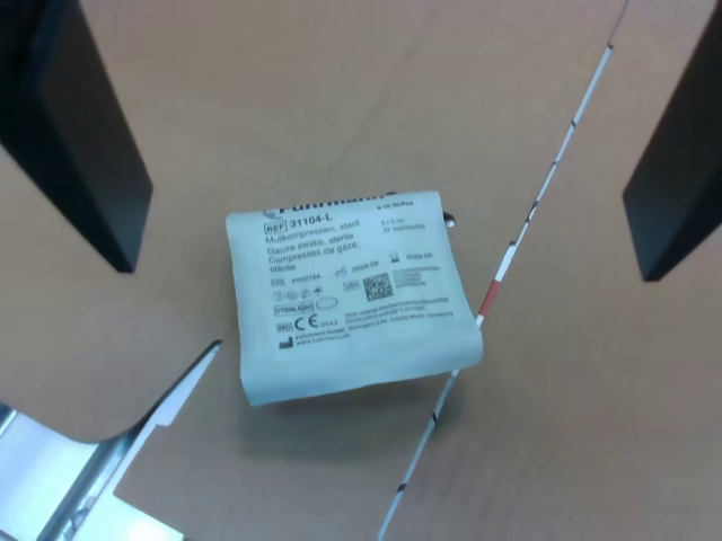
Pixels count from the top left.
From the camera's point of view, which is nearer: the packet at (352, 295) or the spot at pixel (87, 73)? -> the spot at pixel (87, 73)
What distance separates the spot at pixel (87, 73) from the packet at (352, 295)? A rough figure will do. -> about 13 centimeters
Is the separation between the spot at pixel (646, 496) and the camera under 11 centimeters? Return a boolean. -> false
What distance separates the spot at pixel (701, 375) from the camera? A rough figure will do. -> about 23 centimeters
